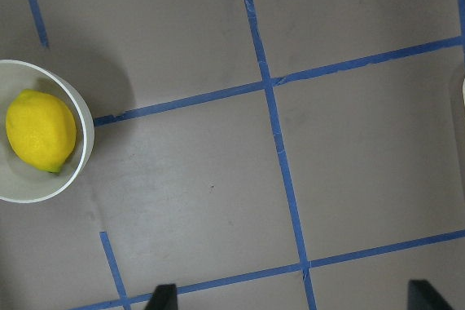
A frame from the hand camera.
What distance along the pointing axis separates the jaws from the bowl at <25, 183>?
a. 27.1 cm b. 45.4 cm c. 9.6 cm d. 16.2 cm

a. 27.1 cm

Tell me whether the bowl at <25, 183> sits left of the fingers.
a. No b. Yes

b. Yes

